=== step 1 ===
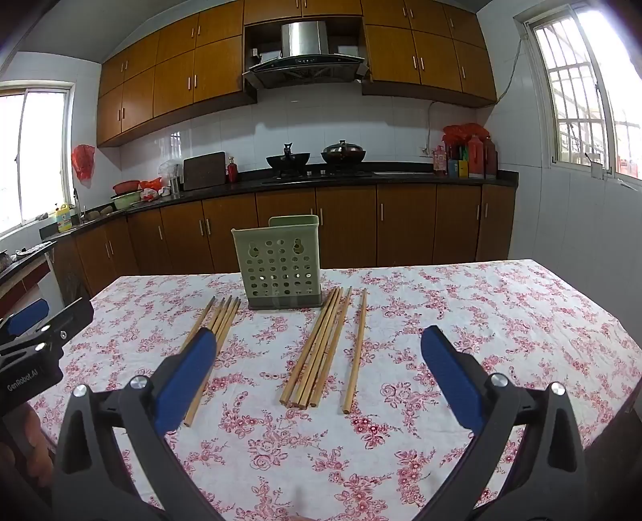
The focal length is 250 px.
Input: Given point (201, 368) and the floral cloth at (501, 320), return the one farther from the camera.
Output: floral cloth at (501, 320)
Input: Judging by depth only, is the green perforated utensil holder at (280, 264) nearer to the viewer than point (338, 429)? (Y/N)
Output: N
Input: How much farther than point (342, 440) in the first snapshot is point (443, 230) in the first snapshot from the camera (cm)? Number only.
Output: 136.7
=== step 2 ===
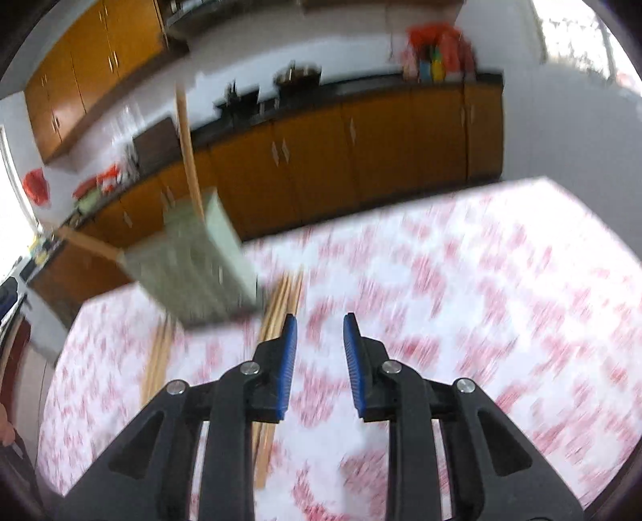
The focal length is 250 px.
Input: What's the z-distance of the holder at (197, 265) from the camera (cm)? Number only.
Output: 22.8
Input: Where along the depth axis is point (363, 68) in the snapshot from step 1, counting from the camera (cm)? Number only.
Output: 136.6
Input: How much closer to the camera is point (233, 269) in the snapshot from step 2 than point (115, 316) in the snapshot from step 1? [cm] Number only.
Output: 13.3
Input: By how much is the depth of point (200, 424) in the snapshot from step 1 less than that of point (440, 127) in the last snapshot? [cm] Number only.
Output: 101.6
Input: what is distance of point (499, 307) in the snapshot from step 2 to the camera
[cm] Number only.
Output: 21.4
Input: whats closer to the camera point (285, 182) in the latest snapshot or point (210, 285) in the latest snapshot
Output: point (210, 285) in the latest snapshot
